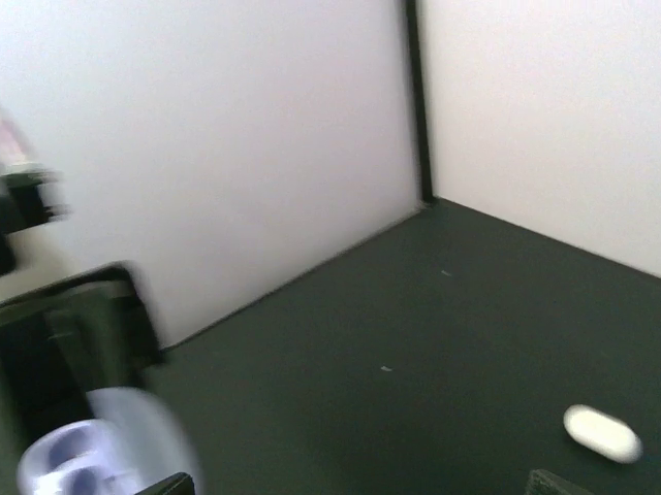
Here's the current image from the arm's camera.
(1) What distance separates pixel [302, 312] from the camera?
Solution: 74.7 cm
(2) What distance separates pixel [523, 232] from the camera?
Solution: 82.2 cm
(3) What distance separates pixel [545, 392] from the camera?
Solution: 52.5 cm
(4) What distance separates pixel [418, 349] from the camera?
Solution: 62.6 cm
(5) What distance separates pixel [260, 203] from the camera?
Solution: 79.2 cm
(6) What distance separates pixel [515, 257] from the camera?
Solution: 76.1 cm
